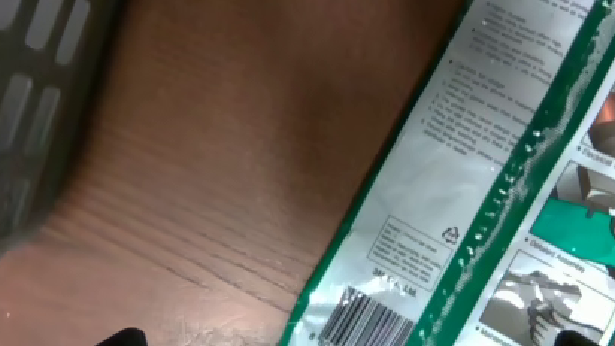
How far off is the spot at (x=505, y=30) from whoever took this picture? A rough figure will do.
Looks like 22 centimeters.

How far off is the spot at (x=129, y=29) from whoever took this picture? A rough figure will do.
Looks like 24 centimeters.

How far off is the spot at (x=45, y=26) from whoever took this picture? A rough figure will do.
Looks like 17 centimeters.

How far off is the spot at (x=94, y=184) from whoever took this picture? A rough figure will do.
Looks like 24 centimeters.

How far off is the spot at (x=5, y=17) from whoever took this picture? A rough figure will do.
Looks like 15 centimeters.

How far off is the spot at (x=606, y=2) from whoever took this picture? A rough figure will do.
Looks like 22 centimeters.

